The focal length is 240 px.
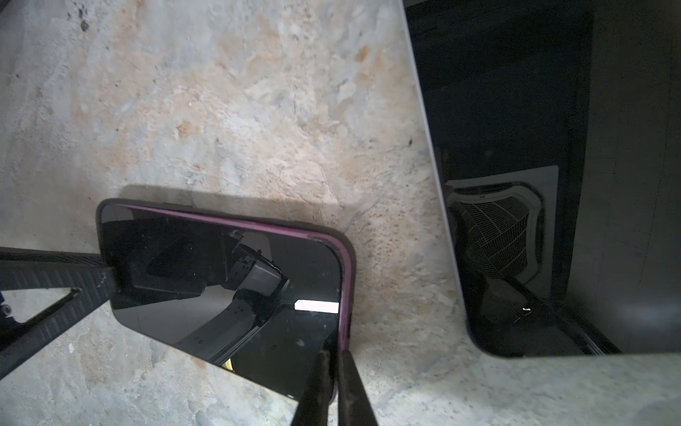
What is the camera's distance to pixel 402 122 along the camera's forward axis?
88 millimetres

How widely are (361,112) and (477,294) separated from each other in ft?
0.245

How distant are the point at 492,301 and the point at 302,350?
3.01 inches

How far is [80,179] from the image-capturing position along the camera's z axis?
0.153 meters

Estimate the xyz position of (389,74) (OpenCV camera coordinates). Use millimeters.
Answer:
(22, -53, 87)

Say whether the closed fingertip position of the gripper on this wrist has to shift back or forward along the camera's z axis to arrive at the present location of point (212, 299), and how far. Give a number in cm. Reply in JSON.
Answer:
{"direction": "forward", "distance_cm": 2.4}

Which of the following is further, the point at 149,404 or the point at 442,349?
the point at 149,404

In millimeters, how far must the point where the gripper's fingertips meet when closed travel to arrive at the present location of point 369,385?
30

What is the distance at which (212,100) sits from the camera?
112 millimetres

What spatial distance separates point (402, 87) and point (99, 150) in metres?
0.173

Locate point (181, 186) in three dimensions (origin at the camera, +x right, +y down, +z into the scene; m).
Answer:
(-0.078, -0.022, 0.127)

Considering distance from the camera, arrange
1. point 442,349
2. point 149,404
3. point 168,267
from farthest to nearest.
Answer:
1. point 149,404
2. point 168,267
3. point 442,349

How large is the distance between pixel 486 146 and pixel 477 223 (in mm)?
23

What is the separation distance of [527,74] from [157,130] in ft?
0.518

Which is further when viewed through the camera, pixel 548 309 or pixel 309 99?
pixel 309 99

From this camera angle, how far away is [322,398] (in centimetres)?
7.1

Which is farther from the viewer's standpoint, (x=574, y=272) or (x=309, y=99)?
(x=309, y=99)

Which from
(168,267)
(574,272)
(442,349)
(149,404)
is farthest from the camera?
(149,404)

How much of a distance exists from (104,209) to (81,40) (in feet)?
0.290

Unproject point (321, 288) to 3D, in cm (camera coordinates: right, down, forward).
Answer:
(-0.3, 2.2, 9.7)

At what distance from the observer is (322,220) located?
0.104 metres

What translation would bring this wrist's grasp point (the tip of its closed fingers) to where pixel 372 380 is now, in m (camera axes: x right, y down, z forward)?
(0.021, 0.014, 0.015)

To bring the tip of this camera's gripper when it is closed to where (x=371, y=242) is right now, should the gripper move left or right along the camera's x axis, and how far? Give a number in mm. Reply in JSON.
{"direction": "right", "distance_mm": 19}

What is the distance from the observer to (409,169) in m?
0.090

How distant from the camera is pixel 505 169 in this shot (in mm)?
74

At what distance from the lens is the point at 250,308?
111 millimetres

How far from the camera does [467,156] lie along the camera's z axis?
0.250 feet
